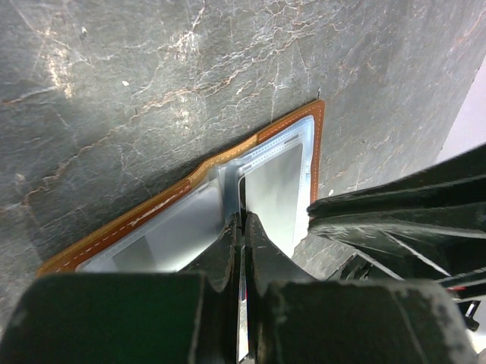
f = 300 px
toward the pale grey plastic card seen at (x=274, y=170), the camera-relative depth direction for the brown leather-like bifold card holder seen at (x=107, y=250): farther
For the pale grey plastic card seen at (x=274, y=170) versus the brown leather-like bifold card holder seen at (x=107, y=250) in the camera frame, the vertical direction is up.
In this picture, the pale grey plastic card seen at (x=274, y=170) is positioned, with respect to the brown leather-like bifold card holder seen at (x=107, y=250), to the right.
